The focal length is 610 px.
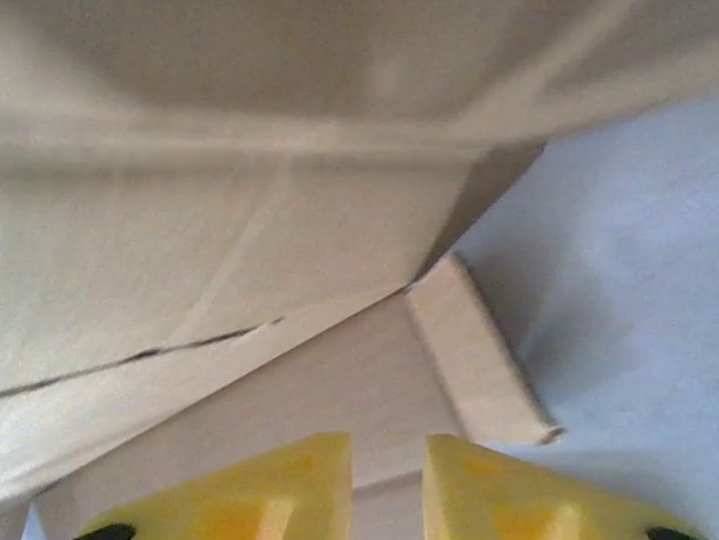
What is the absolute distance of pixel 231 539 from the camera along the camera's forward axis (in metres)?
0.075

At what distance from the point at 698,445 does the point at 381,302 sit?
0.288 feet

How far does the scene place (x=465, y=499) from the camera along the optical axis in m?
0.071

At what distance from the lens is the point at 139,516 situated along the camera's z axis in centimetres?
6.8

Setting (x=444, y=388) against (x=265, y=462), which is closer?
(x=265, y=462)

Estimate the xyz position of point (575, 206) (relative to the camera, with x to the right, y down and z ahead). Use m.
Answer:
(0.050, -0.015, 0.137)

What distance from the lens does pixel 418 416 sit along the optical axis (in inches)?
6.96

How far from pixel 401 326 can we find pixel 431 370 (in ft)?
0.049

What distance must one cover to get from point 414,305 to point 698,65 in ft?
0.296

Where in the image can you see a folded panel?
(197, 231)

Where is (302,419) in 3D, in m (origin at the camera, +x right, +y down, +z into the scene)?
(-0.019, 0.051, 0.210)

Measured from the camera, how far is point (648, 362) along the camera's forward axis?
132 millimetres

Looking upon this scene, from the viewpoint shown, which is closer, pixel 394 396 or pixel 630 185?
pixel 630 185

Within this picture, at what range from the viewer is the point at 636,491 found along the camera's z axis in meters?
0.138

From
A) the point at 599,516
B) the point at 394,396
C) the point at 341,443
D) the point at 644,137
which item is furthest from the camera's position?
the point at 394,396

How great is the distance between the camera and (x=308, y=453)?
8.4 cm

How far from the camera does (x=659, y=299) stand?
0.128 metres

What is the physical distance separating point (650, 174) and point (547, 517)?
0.271ft
